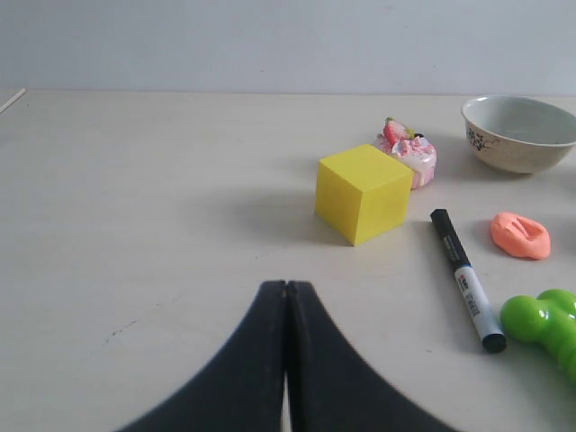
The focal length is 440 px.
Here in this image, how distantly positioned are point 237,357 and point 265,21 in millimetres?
606

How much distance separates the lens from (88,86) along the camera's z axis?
677mm

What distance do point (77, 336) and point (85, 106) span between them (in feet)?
1.345

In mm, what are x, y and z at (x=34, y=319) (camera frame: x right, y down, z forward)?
(-185, 91, 329)

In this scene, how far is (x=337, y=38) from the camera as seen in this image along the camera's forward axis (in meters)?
0.631

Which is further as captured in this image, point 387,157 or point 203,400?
point 387,157

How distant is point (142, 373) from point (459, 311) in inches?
8.96

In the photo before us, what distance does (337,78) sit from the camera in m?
0.662

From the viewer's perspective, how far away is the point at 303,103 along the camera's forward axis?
25.53 inches

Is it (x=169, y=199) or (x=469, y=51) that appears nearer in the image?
(x=169, y=199)

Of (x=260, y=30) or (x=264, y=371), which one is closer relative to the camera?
(x=264, y=371)

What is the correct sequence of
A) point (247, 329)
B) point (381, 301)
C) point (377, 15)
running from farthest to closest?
point (377, 15)
point (381, 301)
point (247, 329)

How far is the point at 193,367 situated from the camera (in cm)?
29.4

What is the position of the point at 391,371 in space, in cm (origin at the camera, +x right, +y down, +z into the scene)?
(6.8, 11.4, 28.9)

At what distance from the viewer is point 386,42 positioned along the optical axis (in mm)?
634

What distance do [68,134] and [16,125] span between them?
0.080 metres

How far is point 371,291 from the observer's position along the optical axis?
1.142ft

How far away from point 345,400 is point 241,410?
0.61 inches

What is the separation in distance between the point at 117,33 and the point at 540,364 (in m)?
0.629

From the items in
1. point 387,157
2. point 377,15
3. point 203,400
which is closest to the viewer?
point 203,400

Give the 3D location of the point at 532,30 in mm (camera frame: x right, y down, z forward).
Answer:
(345, -232, 627)

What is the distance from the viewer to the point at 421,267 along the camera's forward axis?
1.213ft

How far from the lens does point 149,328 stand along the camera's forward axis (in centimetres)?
32.1
